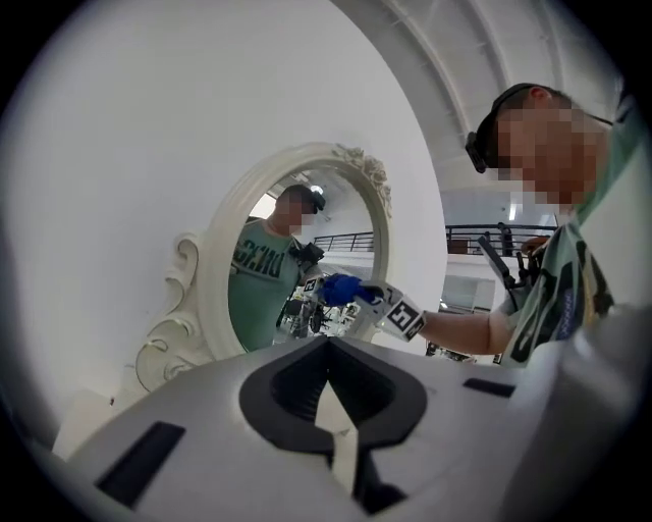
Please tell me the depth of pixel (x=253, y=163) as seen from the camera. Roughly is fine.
0.27 metres
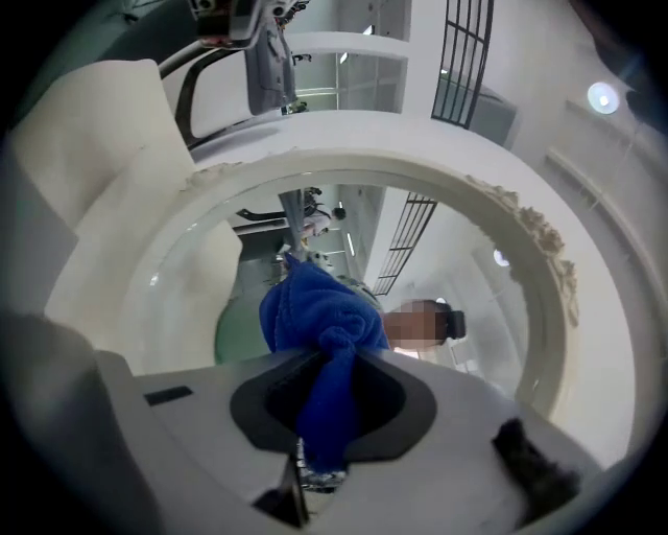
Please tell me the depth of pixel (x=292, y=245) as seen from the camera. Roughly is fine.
1.02 metres
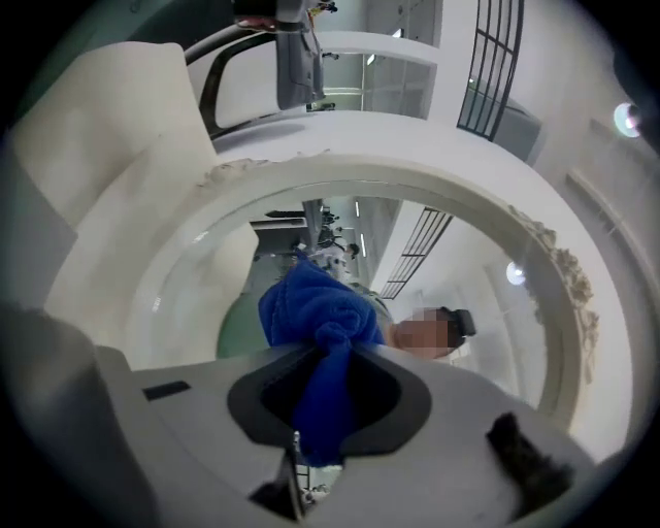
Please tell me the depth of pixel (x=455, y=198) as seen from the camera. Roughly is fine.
0.22 metres
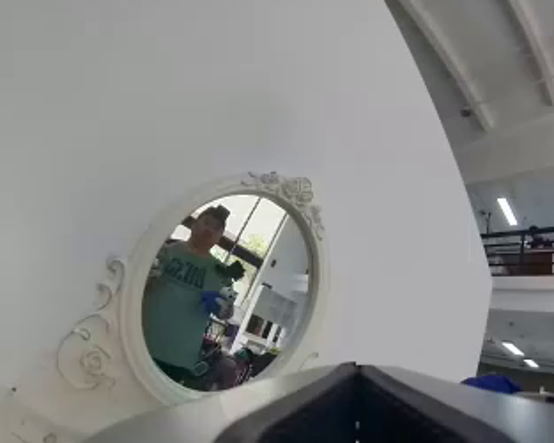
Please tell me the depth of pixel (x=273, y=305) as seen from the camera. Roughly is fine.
0.79 metres
